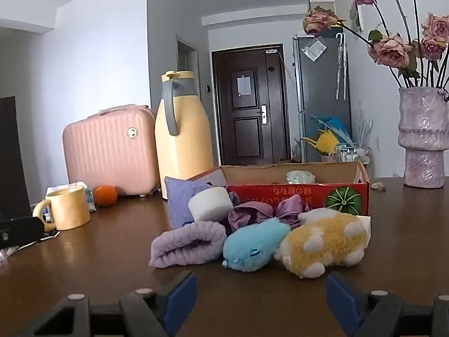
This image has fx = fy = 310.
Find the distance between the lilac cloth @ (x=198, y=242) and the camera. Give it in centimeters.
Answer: 39.3
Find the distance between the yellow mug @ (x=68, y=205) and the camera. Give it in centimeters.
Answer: 56.2
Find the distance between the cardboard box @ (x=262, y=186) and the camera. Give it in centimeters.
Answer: 48.6
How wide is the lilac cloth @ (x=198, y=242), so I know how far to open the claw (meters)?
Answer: 0.051
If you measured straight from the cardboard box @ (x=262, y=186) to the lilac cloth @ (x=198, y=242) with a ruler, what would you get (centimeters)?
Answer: 14.6
